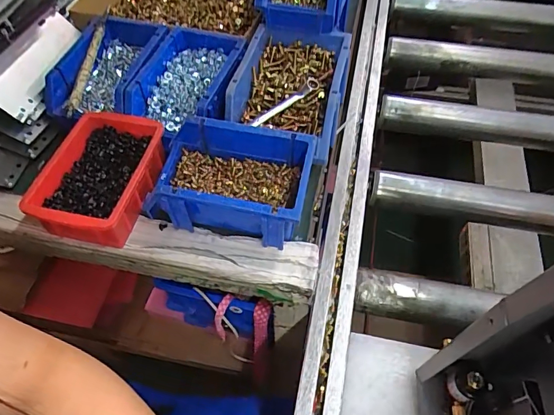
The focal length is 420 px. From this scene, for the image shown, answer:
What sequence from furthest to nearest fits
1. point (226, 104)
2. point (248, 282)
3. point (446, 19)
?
1. point (446, 19)
2. point (226, 104)
3. point (248, 282)

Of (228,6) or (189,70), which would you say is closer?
(189,70)

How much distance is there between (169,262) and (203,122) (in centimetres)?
14.8

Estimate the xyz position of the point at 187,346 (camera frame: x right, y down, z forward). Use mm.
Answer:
(-155, 242, 726)

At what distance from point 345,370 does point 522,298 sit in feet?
0.67

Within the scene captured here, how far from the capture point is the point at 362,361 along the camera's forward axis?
15.53 inches

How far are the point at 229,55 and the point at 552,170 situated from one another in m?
0.52

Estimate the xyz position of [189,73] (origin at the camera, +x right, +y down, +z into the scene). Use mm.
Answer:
(-111, -170, 526)

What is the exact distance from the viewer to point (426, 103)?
61.3 centimetres

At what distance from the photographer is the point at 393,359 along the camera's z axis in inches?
15.55

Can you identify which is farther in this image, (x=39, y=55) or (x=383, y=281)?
(x=39, y=55)

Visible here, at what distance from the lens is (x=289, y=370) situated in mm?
594

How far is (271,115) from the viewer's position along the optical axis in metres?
0.48

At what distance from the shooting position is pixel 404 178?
0.53 m

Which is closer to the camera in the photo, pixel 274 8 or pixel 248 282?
pixel 248 282

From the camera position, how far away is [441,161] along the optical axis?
85.6cm

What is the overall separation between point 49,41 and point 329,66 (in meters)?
0.37

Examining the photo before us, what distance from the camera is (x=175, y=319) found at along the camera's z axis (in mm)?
737

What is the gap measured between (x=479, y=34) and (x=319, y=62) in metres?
0.51

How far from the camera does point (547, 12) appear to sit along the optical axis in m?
0.78

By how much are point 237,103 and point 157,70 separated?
0.375 ft

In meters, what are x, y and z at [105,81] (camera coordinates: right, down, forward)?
(-0.227, -0.168, 0.552)

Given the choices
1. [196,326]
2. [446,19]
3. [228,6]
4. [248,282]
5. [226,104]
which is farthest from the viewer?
[446,19]
